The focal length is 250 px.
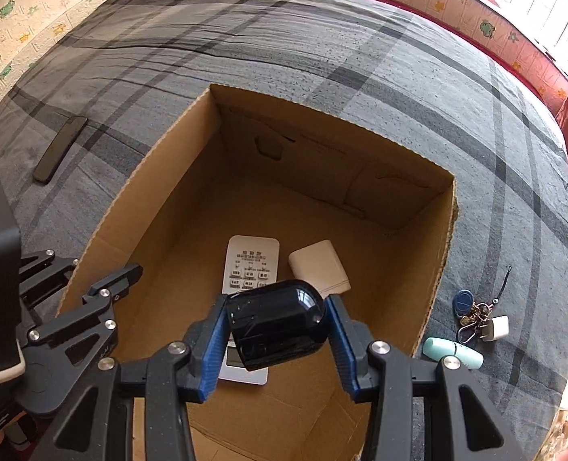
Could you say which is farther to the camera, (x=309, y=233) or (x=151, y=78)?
(x=151, y=78)

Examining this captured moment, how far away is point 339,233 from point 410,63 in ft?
1.43

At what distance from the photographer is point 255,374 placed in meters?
0.19

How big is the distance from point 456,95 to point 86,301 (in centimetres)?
62.9

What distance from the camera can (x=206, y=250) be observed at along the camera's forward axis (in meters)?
0.25

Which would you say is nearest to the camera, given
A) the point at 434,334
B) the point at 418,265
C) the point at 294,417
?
the point at 418,265

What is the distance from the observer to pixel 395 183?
19.1 centimetres

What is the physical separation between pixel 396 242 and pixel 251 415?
0.756 ft

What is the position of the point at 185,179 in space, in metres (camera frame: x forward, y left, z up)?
(0.209, 0.088, 0.047)

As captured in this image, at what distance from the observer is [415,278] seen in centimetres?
16.1

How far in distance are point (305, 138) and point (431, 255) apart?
5.30 inches

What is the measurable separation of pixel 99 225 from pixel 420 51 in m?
0.68

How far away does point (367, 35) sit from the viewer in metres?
0.42

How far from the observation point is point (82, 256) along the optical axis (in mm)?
129

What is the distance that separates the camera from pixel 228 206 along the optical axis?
0.864 ft

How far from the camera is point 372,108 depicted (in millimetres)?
325

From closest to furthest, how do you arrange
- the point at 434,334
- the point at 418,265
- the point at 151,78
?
the point at 418,265
the point at 434,334
the point at 151,78

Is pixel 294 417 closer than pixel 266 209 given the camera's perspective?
Yes

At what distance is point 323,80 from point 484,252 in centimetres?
35.1

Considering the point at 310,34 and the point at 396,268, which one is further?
the point at 310,34

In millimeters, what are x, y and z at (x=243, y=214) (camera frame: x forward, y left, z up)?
(260, 43, 17)

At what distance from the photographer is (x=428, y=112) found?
13.07 inches

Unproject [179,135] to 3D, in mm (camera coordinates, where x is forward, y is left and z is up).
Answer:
(176, 83, 77)
